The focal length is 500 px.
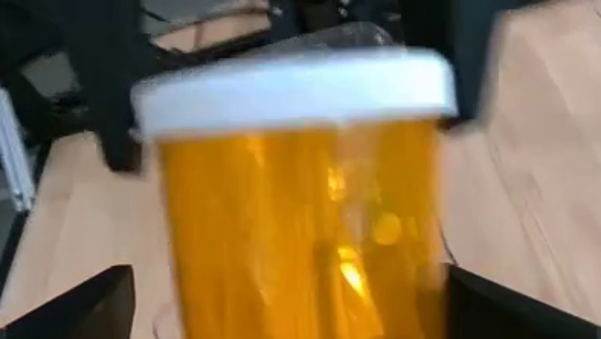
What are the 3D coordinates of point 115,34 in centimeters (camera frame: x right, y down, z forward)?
(-2.9, -2.1, 7.5)

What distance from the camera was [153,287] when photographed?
1.367ft

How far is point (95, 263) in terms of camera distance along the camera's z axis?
0.452 metres

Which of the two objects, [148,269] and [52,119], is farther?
[52,119]

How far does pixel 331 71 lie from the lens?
6.3 cm

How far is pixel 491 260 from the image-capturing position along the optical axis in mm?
361

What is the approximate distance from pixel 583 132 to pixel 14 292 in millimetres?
527

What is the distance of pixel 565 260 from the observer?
34.9cm

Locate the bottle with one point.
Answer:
(307, 246)

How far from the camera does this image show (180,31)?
66.3cm

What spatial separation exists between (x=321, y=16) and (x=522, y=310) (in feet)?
1.481

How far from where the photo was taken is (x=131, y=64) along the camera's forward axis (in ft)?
0.248

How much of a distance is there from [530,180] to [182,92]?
1.243ft

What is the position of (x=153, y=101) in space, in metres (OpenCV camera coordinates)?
(-0.021, -0.010, 0.068)

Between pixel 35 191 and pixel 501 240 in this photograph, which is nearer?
pixel 501 240

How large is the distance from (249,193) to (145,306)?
379 mm

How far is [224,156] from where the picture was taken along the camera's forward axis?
0.218ft

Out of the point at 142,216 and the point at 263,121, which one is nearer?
the point at 263,121
